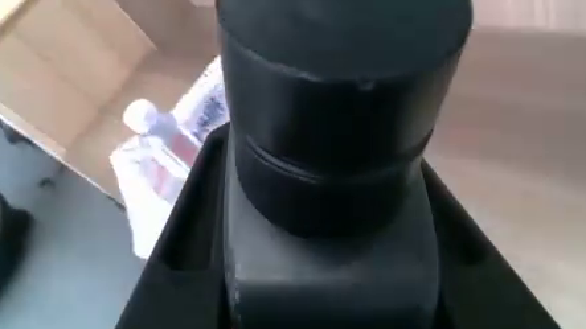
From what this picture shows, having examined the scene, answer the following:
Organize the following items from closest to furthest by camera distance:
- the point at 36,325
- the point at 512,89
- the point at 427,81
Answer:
the point at 427,81 → the point at 512,89 → the point at 36,325

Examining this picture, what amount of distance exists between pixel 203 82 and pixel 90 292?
4.170ft

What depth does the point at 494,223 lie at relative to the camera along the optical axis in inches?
18.83

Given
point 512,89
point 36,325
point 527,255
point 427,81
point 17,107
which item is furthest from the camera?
point 36,325

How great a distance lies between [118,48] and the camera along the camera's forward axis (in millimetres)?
922

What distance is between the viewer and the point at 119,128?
0.866 meters

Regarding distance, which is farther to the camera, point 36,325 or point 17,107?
point 36,325

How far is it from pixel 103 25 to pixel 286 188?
37.53 inches

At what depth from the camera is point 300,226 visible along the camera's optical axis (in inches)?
3.01

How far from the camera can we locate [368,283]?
75mm

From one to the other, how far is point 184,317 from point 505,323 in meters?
0.055

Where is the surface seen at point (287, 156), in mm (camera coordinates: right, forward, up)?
(-1, 66, 1)

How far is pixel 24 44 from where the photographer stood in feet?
2.589

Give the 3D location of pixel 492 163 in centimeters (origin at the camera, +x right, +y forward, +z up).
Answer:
(23.4, 52.1, 0.2)

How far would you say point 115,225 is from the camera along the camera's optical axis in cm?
174.9

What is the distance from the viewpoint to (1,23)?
744 millimetres

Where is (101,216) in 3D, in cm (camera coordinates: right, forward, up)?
(-83.0, 181.2, -22.2)

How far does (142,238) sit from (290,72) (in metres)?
0.575

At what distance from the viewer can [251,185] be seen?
0.076 meters

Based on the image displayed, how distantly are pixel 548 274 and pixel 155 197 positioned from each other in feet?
1.644

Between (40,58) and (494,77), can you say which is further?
(40,58)

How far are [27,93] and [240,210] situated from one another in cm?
91.7

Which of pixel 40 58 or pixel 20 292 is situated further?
pixel 20 292
